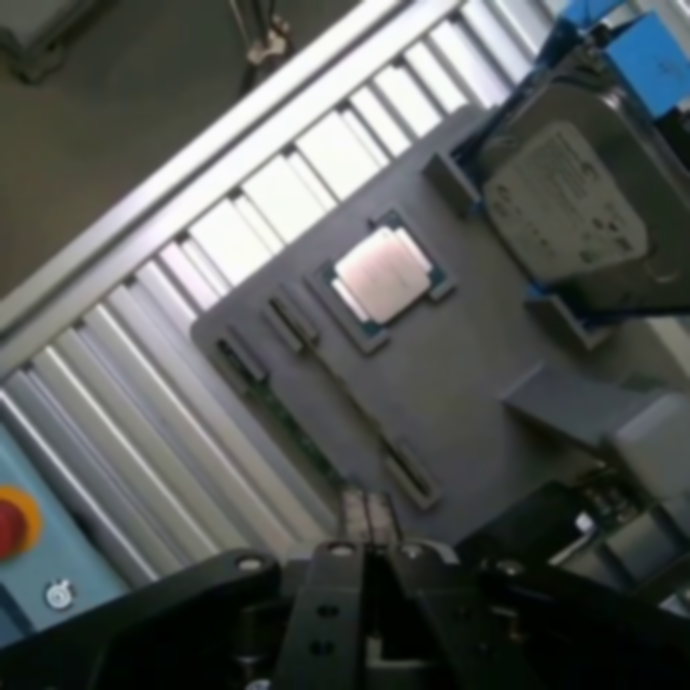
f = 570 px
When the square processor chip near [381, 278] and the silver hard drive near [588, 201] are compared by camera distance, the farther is the square processor chip.
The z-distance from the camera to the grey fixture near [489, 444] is 0.323m.
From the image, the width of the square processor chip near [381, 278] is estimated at 0.048m.
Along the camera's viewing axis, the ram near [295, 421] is 0.324m out.
